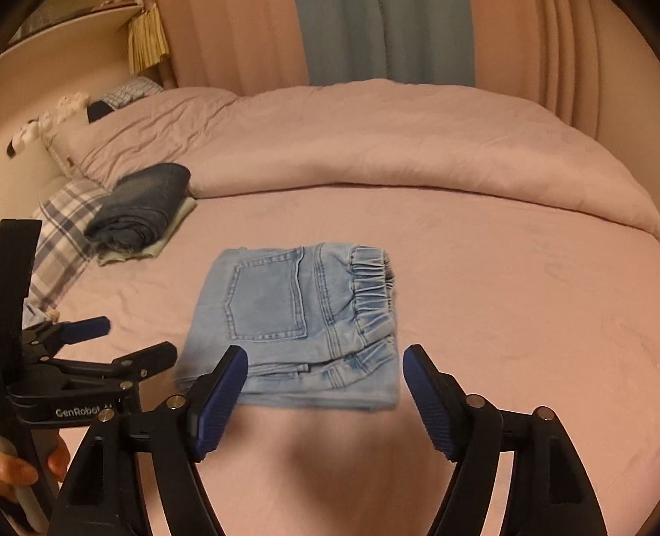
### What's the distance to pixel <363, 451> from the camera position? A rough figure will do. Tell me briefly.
The camera is separated from pixel <363, 451> by 156 mm.

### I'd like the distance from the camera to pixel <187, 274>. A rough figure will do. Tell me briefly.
The photo places pixel <187, 274> at a depth of 332 mm.

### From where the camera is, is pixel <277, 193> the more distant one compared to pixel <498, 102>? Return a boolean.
false

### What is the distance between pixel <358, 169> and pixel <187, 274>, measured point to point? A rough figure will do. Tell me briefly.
The distance of pixel <358, 169> from pixel <187, 274> is about 301 mm.

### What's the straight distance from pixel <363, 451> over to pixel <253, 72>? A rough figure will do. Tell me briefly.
As the crow flies, pixel <363, 451> to pixel <253, 72> is 1185 mm.

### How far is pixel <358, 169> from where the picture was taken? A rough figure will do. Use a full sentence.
Relative to the camera, pixel <358, 169> sits at a depth of 401 mm.

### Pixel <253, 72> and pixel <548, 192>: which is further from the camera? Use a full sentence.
Between pixel <548, 192> and pixel <253, 72>, the one that lies farther from the camera is pixel <253, 72>.

